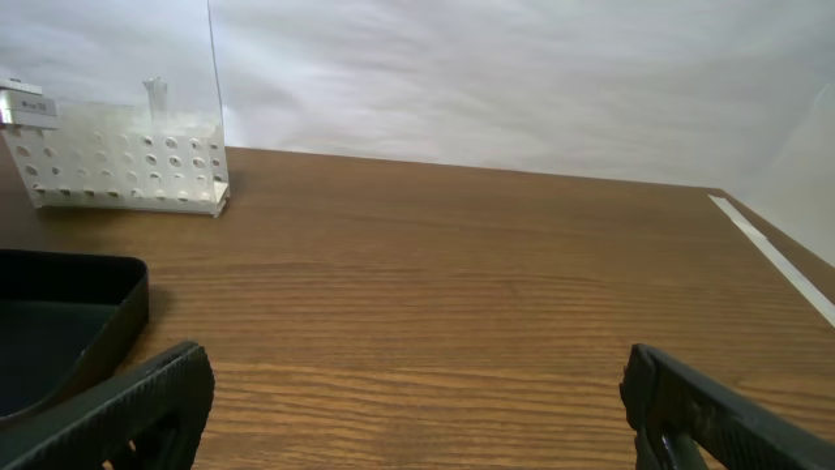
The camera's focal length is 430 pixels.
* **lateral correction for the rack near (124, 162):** left: 30.7 cm
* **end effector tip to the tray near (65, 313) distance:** 34.0 cm
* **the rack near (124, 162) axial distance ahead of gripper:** 30.0 cm
